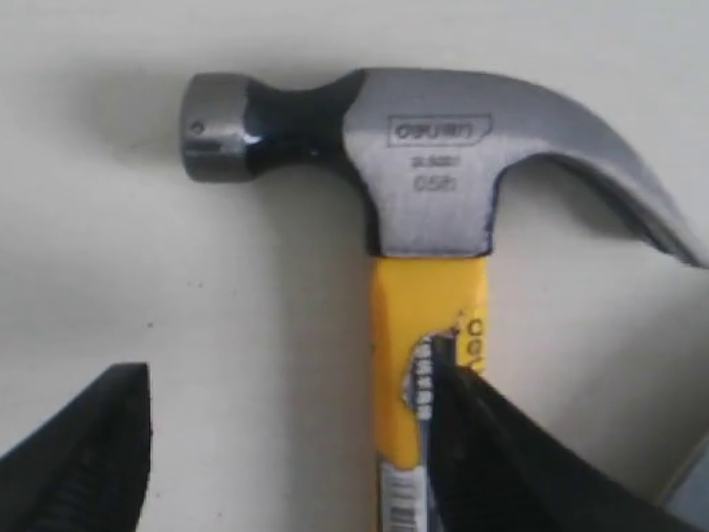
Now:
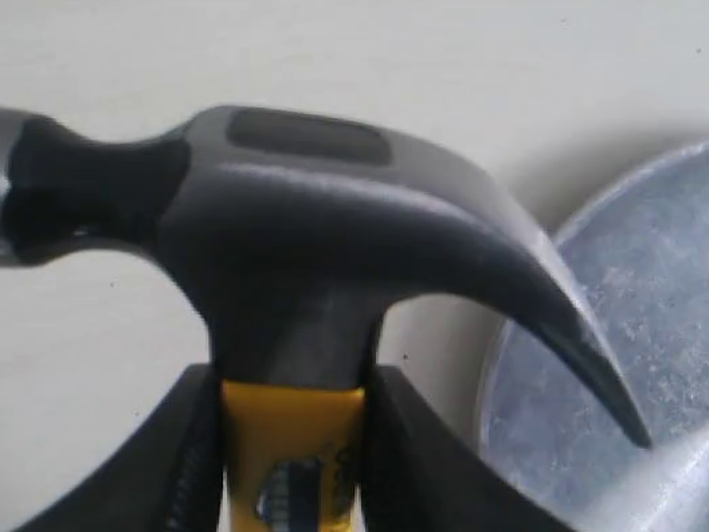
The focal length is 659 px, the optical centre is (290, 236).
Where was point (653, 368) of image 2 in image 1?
out of view
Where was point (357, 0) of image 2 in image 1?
out of view
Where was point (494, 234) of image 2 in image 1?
moved
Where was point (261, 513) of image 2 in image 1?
moved
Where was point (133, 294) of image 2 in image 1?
[190, 337]
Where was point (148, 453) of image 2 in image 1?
on the gripper
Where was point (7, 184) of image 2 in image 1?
moved
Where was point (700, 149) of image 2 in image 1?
out of view
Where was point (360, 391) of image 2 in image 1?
on the gripper
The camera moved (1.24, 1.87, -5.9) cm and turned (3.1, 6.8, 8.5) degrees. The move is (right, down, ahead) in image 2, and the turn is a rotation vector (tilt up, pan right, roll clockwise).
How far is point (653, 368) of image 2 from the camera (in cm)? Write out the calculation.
Match in image 1: out of view, so can't triangulate
Estimated depth ≈ 23.0 cm
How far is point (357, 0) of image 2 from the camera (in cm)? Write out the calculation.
Match in image 1: out of view, so can't triangulate
Estimated depth ≈ 21.3 cm
